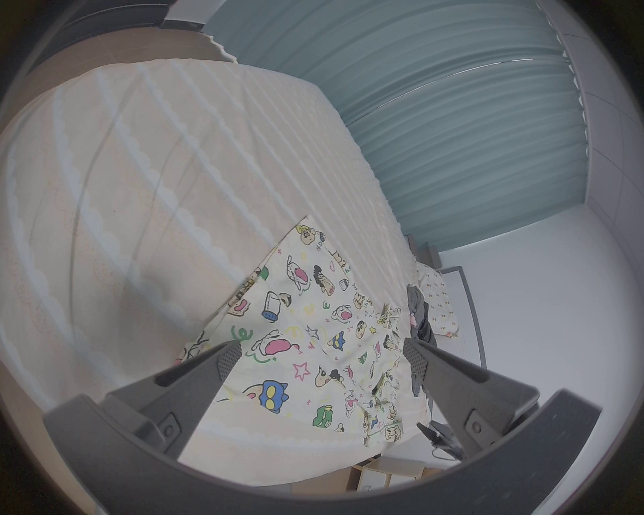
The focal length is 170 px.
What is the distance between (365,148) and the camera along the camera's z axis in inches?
48.40

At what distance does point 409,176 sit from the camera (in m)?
1.306

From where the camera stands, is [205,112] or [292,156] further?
[292,156]

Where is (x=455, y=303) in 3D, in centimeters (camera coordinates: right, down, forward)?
(123.5, 42.7, 132.5)

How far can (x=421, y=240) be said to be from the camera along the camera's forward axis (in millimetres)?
1818

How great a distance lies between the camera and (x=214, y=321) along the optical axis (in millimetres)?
143

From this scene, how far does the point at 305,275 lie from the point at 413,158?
1455 millimetres

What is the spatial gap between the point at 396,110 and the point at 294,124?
42.68 inches

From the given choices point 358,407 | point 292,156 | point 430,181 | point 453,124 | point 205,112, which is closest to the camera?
point 205,112

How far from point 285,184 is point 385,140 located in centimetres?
126.8

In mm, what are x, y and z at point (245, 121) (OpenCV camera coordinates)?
(-146, -261, 266)

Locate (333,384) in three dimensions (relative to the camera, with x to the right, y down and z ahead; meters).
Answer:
(0.020, 0.201, 0.238)

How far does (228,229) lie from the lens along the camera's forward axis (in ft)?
0.657

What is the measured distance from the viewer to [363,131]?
1.138m

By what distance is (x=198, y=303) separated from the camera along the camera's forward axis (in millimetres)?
149

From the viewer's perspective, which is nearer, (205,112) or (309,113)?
(205,112)

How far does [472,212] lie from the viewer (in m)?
1.364

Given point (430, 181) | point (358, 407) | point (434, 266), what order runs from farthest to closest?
point (434, 266) → point (430, 181) → point (358, 407)

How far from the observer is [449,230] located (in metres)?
1.606

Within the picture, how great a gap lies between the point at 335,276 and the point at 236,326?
8.91 inches

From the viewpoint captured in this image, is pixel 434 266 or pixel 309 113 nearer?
pixel 309 113

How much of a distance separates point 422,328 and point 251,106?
3.822 feet

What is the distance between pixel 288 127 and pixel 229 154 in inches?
9.94
